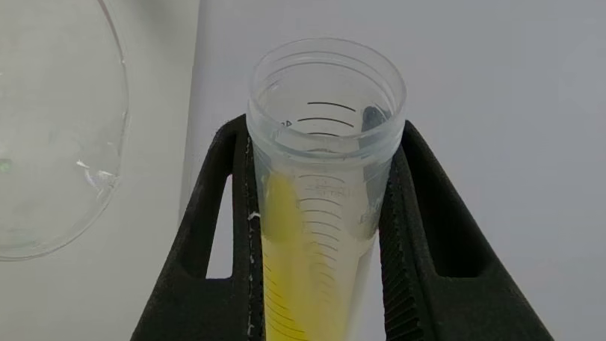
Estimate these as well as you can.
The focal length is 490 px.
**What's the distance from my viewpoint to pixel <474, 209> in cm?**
33.9 cm

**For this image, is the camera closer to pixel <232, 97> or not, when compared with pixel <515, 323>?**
no

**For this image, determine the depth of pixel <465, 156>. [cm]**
34.7 cm

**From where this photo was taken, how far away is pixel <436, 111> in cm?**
35.9 cm

